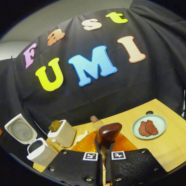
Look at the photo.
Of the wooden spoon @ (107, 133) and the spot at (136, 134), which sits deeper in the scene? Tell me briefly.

The spot at (136, 134) lies farther out.

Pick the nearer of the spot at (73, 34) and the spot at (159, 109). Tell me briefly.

The nearer one is the spot at (159, 109).

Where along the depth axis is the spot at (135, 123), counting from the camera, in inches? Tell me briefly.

About 16.9 inches.

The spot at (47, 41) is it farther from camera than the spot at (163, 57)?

Yes.

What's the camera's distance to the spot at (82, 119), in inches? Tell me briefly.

Maybe 31.8 inches.

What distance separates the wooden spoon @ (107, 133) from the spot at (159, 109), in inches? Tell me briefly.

Roughly 22.4 inches in a straight line.

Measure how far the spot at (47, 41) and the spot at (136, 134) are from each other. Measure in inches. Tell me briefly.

49.4 inches

